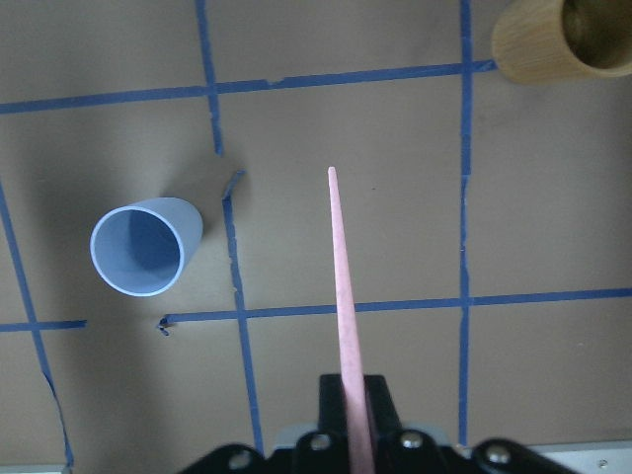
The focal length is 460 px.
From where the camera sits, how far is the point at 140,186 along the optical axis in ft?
1.558

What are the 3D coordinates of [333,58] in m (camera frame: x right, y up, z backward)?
(0.011, 0.167, -0.435)

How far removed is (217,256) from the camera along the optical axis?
49.3 centimetres

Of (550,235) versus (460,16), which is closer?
(460,16)

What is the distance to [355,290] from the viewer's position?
498 mm

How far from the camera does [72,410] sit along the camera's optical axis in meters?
0.550

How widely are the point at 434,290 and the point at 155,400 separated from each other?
352mm

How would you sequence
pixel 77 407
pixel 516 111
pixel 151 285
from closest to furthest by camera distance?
pixel 151 285 < pixel 516 111 < pixel 77 407

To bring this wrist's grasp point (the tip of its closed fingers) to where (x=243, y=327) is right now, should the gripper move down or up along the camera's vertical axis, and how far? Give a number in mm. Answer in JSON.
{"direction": "down", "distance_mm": 45}

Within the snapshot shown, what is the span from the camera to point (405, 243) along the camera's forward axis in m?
0.482

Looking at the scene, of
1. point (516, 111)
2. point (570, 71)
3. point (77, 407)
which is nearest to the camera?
point (570, 71)

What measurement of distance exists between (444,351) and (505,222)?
0.518 feet

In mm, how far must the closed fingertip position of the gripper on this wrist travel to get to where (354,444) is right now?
33

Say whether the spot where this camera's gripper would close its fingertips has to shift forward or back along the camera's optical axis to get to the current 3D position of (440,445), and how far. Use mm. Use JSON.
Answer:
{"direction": "back", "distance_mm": 40}

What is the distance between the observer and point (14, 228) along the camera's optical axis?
492 mm

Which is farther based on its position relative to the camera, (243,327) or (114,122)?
(243,327)

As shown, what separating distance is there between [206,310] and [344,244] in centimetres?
32.6

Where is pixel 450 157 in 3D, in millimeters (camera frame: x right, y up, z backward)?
(129, 77, -457)

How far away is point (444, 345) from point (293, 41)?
0.357 meters

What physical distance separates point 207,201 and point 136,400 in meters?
0.262

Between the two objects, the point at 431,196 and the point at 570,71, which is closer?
the point at 570,71

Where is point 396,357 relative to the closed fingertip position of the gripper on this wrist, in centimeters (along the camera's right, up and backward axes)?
(7.4, -8.1, -35.8)

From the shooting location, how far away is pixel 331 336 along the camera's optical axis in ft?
1.684

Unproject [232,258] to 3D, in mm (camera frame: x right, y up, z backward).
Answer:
(-96, -26, -492)

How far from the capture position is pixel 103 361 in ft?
1.744

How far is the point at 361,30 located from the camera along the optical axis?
42.8 centimetres

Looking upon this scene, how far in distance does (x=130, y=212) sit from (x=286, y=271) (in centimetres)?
16.7
